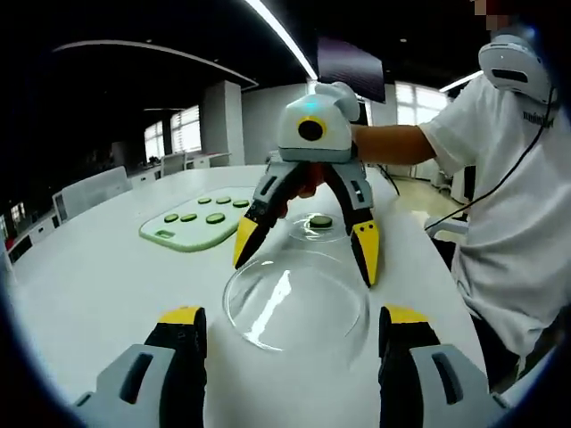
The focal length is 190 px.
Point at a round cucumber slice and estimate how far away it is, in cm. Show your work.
Position in the image: (319, 222)
Edges: (310, 222), (332, 222)
Size in pixels = 332 - 310 = 22 px
True size ≈ 3.1 cm
Depth = focal length * true size / size in pixels = 190 * 3.1 / 22 = 26.8 cm
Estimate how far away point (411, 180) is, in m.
3.973
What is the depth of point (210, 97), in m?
3.577
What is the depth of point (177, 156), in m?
2.200
